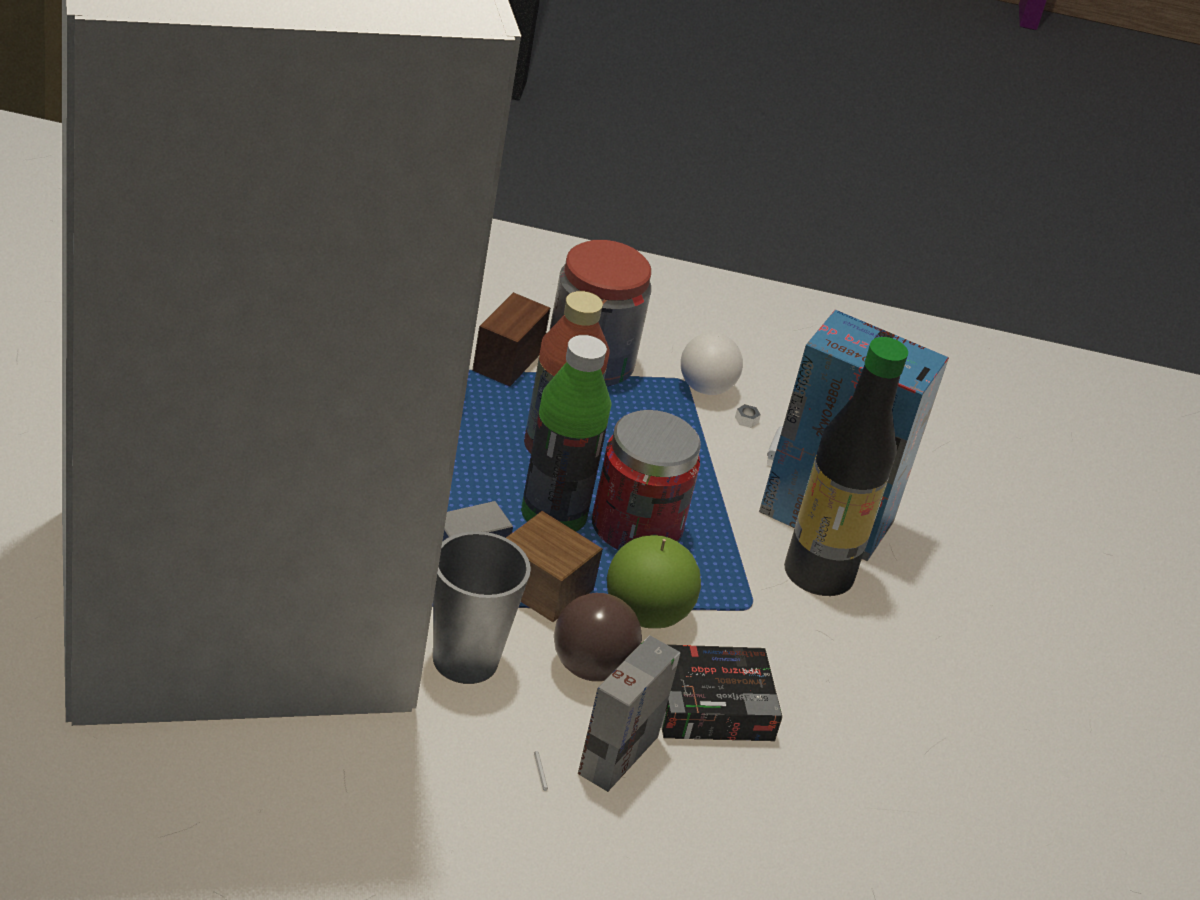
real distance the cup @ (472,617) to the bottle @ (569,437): 0.2 m.
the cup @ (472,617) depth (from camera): 1.5 m.
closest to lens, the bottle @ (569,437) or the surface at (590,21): The bottle @ (569,437).
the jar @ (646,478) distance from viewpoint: 1.6 m.
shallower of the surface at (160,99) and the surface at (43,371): The surface at (160,99).
